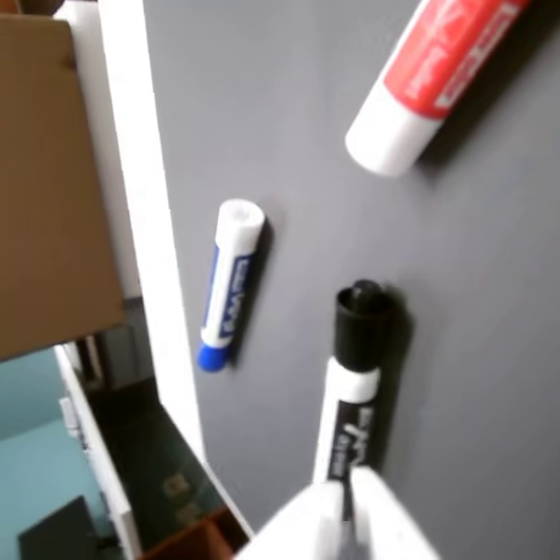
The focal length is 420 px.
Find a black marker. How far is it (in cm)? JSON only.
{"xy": [351, 391], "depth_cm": 15.1}
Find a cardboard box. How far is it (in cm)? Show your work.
Pixel: (15, 183)
Edges: (27, 16), (27, 353)
Size in the image = 353 - 16 = 337 px
Actual size: about 44.5 cm
Depth = focal length * actual size / size in the image = 420 * 44.5 / 337 = 55.5 cm
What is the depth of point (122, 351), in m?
2.936
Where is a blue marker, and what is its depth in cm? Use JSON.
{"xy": [228, 286], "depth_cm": 21.9}
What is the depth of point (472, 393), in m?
0.127
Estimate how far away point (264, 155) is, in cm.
18.9
